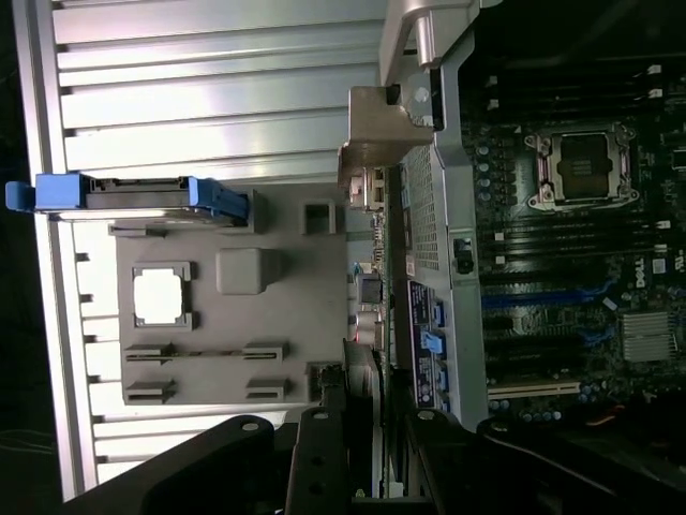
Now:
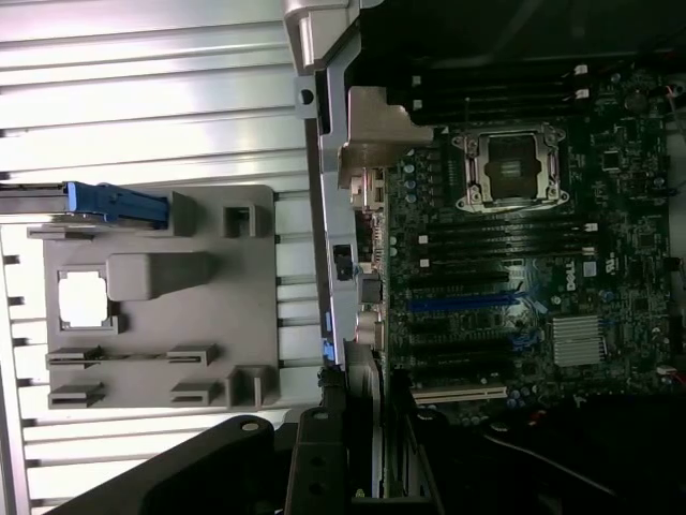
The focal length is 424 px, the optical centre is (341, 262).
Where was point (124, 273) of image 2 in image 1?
[235, 267]
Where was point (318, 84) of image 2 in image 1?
[433, 82]
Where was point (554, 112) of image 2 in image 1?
[625, 111]
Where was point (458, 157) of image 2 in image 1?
[531, 155]
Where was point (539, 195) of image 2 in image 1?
[610, 193]
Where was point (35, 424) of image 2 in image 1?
[104, 420]
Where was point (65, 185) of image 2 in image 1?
[184, 179]
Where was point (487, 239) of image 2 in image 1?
[558, 237]
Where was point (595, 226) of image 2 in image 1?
[668, 224]
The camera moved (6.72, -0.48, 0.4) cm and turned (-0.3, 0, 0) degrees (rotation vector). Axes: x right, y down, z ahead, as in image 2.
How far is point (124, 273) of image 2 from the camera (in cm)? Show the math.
In image 1: (235, 267)
Lens distortion: small
With the camera's turn undone = (235, 267) rotated by (0.3, 0, 0) degrees = (235, 265)
Parallax in x = 235 - 124 = 111 px
Pixels from centre = 235 - 341 = -106 px
Depth = (focal length * move right - pixels from centre * move ahead) / parallax = (424 * 6.72 - (-106) * 0.4) / 111 = (2849.28 - (-42.4)) / 111 = 2891.68 / 111 = 26.1 cm
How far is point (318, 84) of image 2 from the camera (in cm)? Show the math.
In image 1: (433, 82)
Lens distortion: small
With the camera's turn undone = (433, 82) rotated by (0.3, 0, 0) degrees = (433, 79)
Parallax in x = 433 - 318 = 115 px
Pixels from centre = 433 - 341 = 92 px
Depth = (focal length * move right - pixels from centre * move ahead) / parallax = (424 * 6.72 - 92 * 0.4) / 115 = (2849.28 - 36.8) / 115 = 2812.48 / 115 = 24.5 cm
